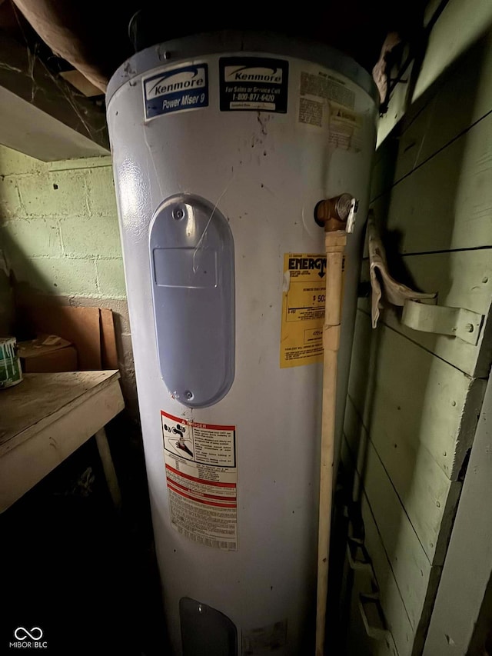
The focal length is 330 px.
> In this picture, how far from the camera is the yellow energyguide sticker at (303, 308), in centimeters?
Roughly 57.5 centimeters.
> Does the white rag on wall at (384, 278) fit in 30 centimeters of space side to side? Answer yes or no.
Yes.
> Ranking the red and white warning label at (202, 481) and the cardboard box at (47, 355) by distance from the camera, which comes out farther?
The cardboard box.
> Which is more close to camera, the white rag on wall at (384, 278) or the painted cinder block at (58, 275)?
The white rag on wall.
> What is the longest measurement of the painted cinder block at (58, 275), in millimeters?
Roughly 342 millimeters.
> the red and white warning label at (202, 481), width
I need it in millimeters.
Roughly 137 millimeters.
